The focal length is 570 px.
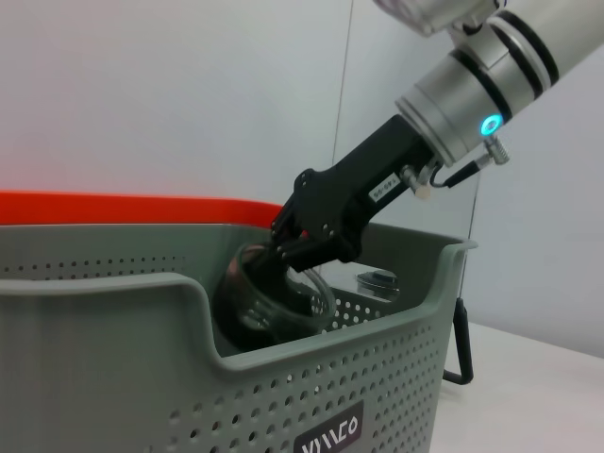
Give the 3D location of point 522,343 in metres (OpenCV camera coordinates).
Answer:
(0.346, 0.173, 0.886)

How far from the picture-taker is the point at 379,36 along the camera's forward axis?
0.727m

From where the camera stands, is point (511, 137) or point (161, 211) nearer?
point (161, 211)

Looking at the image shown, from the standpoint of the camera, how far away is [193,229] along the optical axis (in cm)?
52.0

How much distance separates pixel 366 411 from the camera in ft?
1.021

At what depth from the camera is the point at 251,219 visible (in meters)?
0.547

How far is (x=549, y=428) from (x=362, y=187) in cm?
35.9

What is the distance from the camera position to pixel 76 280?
0.560 ft

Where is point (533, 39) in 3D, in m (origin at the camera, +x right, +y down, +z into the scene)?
(0.142, -0.115, 0.347)

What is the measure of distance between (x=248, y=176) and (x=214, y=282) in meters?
0.118

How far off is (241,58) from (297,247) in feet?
0.782

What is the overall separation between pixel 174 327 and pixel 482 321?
898 mm

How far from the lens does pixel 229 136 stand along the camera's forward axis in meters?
0.564

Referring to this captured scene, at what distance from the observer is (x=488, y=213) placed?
998mm

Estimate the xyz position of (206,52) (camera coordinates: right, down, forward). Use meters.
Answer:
(-0.082, -0.163, 0.528)

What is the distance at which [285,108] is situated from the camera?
0.617m

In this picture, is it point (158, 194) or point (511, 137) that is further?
point (511, 137)

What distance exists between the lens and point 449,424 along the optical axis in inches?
22.21

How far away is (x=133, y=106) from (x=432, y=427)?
1.123ft

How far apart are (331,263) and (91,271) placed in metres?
0.348

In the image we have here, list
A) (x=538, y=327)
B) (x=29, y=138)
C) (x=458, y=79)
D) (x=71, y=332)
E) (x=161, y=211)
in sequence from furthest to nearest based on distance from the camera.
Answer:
(x=538, y=327) → (x=161, y=211) → (x=29, y=138) → (x=458, y=79) → (x=71, y=332)

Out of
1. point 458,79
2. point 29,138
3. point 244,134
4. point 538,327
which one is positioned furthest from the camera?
point 538,327

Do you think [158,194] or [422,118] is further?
[158,194]
